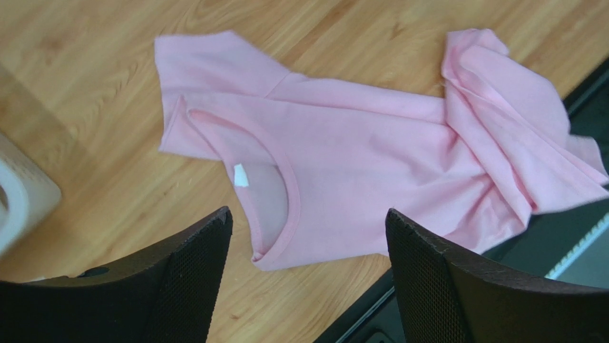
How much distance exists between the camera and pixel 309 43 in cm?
36.3

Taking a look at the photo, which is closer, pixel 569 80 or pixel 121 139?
pixel 121 139

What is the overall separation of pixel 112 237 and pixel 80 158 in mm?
99

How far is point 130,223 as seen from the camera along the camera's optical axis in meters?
0.36

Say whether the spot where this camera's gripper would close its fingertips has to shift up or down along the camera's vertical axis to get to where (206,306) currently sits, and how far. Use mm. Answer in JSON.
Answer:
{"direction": "down", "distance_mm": 29}

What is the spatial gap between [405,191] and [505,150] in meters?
0.12

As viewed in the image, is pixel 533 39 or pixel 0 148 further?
pixel 533 39

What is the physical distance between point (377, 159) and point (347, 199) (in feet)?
0.20

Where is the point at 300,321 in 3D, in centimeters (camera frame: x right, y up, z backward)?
(-1.0, -17.8, -37.3)

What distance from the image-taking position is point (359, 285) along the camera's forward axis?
0.38m

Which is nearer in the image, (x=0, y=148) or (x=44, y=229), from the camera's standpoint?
(x=0, y=148)

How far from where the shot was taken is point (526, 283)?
2.61 inches

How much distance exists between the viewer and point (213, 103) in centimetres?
35.9

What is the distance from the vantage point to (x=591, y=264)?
382 millimetres

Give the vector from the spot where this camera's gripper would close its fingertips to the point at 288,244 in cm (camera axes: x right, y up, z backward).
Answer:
(-2.4, -6.3, -21.5)

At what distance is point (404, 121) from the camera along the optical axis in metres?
0.37

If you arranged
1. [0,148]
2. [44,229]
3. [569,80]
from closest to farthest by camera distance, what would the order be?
1. [0,148]
2. [44,229]
3. [569,80]

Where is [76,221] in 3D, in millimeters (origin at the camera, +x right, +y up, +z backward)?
(-271, -54, -356)

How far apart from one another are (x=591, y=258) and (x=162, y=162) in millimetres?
538

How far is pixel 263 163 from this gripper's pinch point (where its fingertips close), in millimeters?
225

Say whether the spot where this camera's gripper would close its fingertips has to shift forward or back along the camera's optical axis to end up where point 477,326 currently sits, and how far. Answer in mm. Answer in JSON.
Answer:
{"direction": "back", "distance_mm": 83}

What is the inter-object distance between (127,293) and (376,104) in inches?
13.54

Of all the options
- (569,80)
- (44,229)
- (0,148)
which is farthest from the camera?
(569,80)

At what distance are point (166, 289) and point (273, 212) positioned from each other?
288 millimetres

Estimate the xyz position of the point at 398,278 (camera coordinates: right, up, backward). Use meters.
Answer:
(0.036, -0.041, -0.123)

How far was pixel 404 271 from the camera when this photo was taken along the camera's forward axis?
0.12 metres

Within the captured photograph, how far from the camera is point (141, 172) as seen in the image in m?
0.36
